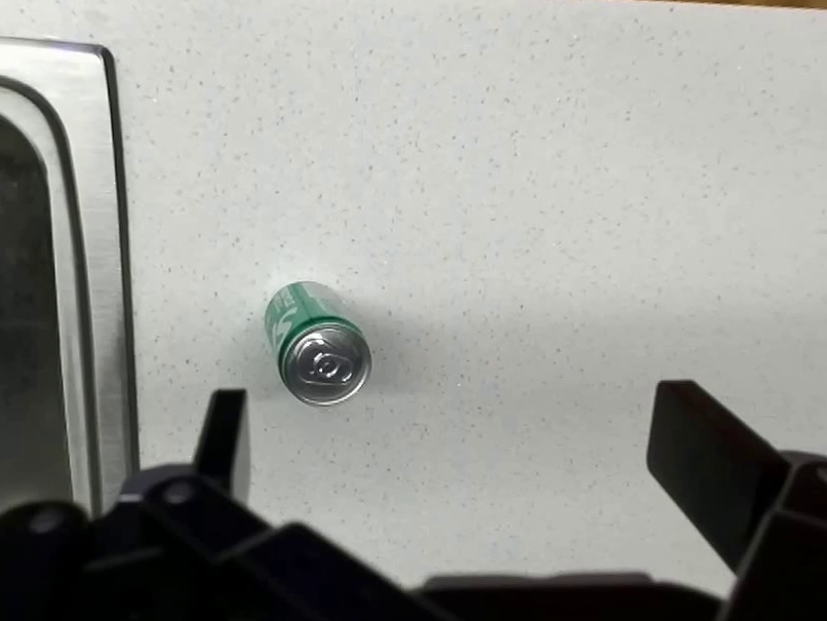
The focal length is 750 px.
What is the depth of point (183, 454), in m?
0.566
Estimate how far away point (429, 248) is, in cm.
54.5
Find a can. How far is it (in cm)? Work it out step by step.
Pixel: (318, 342)
Endpoints: (276, 362), (353, 323)
Size in the image = sqrt((353 - 276)**2 + (362 - 323)**2) = 86 px
Physical size ~ 5.0 cm
Distance from the camera = focal length * physical size / size in the image = 750 * 5.0 / 86 = 43.6 cm
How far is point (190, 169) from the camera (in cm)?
50.2
